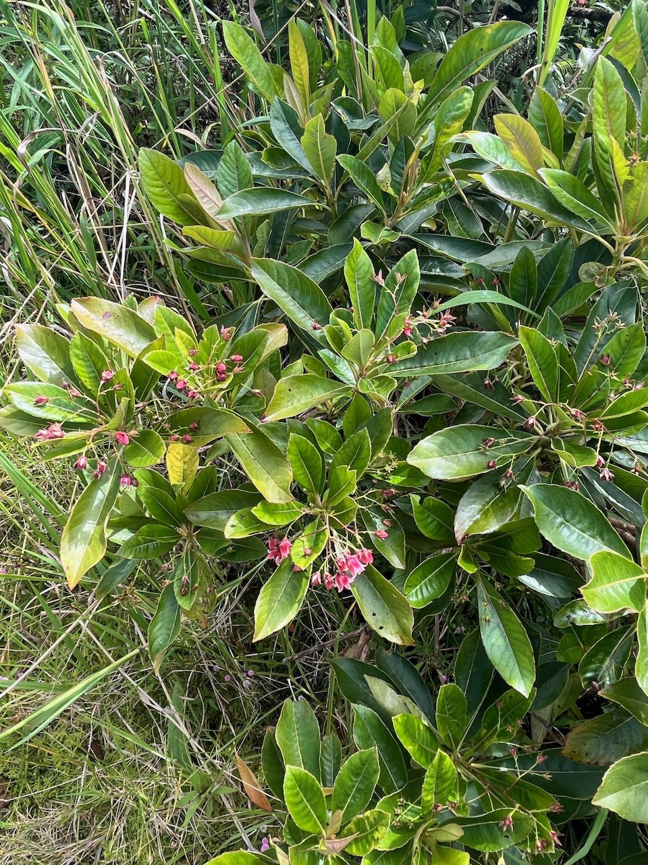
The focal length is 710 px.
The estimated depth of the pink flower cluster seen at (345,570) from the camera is 61.6 cm.
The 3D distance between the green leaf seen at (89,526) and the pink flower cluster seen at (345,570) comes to 23.7 cm.
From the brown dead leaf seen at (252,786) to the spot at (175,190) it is 65.9 cm.
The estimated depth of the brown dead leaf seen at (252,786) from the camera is 80.7 cm.
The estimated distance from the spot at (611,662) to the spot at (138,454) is 47.9 cm.
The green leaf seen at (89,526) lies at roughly 65.0 cm from the camera.
